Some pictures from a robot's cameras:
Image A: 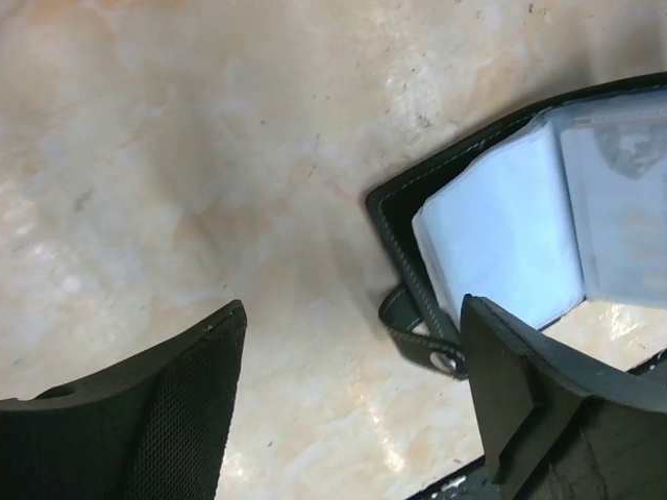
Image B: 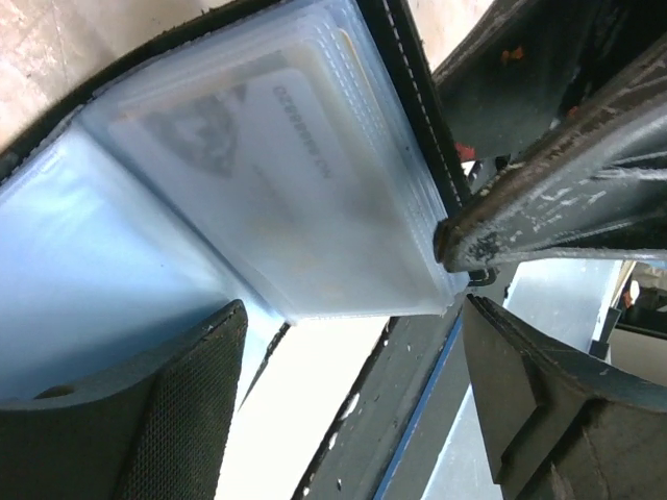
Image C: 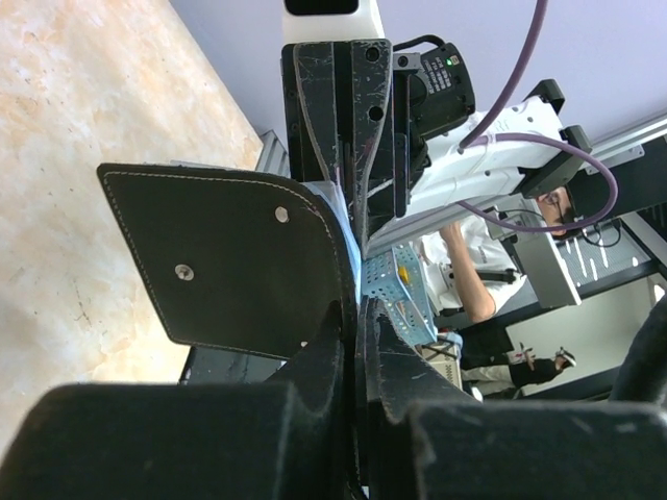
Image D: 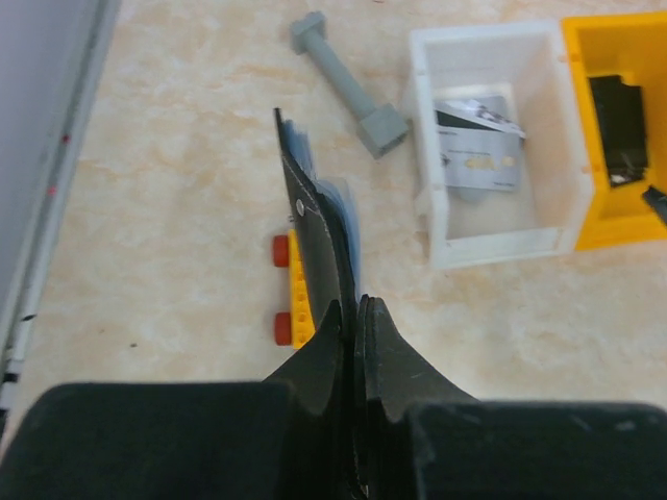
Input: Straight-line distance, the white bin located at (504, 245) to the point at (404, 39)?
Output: ~22.0 centimeters
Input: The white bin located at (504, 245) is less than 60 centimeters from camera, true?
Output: Yes
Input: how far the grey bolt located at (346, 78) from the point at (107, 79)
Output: ~21.8 centimeters
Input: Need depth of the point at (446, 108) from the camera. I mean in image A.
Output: ~15.9 centimeters
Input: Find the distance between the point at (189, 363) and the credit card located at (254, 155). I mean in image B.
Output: ~4.9 centimeters
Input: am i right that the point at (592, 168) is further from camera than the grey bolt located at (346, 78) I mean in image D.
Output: No
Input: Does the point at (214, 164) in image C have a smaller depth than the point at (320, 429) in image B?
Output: No
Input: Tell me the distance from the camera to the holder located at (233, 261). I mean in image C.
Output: ~17.9 centimeters
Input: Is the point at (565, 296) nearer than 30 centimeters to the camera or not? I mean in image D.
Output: No
